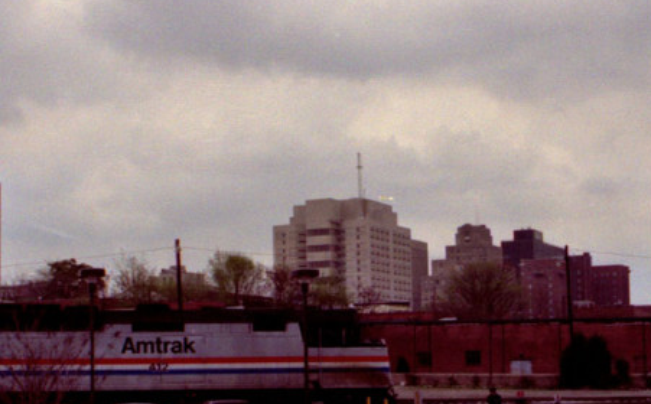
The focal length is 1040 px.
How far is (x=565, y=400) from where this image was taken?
215 ft

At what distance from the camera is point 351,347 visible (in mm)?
43006

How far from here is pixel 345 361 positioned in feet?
139

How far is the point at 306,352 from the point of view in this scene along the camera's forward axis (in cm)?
3697

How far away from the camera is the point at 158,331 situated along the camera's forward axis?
40857 millimetres

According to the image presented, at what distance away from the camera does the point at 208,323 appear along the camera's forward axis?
4171 centimetres

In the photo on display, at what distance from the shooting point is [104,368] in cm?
3973

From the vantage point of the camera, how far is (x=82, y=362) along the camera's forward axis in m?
38.6
